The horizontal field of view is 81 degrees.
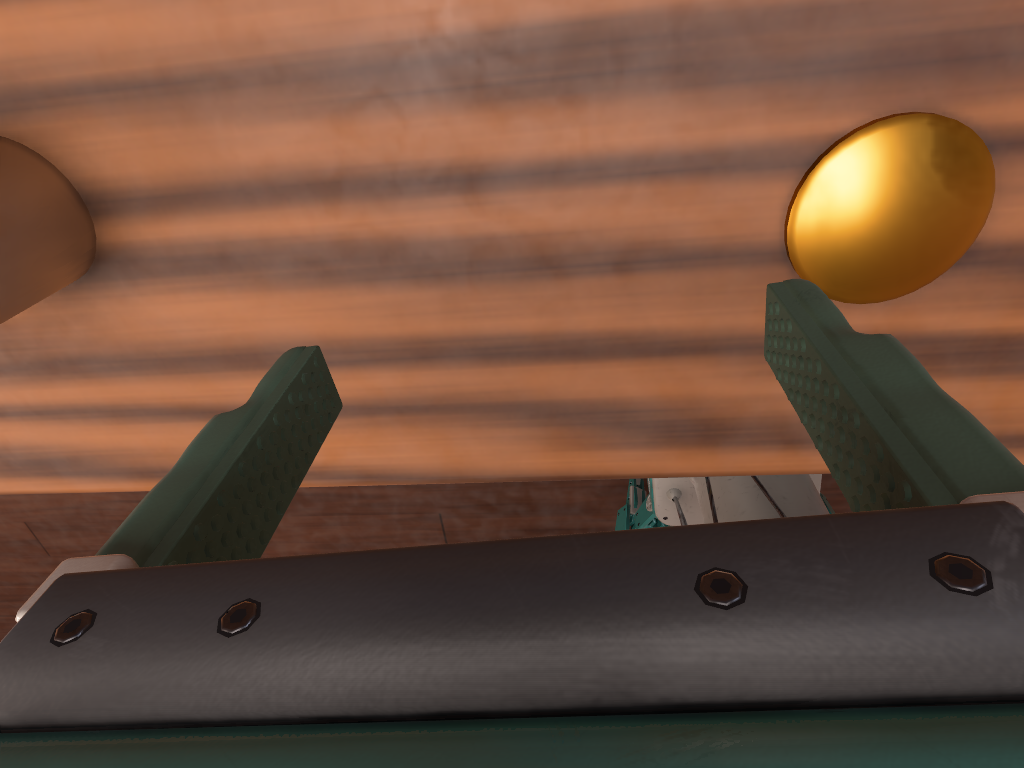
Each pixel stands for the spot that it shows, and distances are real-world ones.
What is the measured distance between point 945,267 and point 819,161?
95 millimetres

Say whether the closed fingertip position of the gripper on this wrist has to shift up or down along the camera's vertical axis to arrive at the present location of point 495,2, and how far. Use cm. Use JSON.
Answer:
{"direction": "up", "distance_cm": 16.9}

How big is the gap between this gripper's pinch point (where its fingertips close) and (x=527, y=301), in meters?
0.21

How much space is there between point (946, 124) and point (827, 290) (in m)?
0.09

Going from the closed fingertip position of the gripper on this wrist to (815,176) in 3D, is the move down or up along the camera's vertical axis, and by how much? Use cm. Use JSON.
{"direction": "up", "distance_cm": 9.6}

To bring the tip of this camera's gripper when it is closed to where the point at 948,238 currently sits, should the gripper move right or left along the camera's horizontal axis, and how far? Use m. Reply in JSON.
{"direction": "right", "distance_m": 0.223}

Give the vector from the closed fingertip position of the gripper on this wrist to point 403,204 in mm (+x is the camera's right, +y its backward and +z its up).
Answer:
(-66, -180, 91)

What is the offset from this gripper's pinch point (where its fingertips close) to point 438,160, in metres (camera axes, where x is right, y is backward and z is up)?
(-0.045, -0.166, 0.110)

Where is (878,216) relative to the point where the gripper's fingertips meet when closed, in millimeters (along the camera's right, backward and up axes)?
(184, -158, 78)

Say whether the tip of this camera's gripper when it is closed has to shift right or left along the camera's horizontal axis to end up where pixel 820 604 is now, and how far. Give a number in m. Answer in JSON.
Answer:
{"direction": "right", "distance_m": 0.022}

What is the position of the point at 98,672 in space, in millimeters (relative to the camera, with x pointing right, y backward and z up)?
(-43, -62, -30)

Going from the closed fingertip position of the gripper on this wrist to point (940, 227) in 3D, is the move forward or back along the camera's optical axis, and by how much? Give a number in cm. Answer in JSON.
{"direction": "forward", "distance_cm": 15.8}

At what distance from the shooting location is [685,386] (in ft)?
1.26

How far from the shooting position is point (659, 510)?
111.7 cm

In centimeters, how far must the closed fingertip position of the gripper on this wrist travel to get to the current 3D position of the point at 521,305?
21.2

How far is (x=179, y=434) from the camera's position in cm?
43.6

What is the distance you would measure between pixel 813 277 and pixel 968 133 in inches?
3.62

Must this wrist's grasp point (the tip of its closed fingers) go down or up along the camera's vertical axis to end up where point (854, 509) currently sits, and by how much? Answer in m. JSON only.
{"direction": "down", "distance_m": 0.030}

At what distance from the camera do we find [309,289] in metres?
0.36

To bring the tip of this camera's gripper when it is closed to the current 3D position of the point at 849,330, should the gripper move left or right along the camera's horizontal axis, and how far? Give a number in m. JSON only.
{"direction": "right", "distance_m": 0.059}
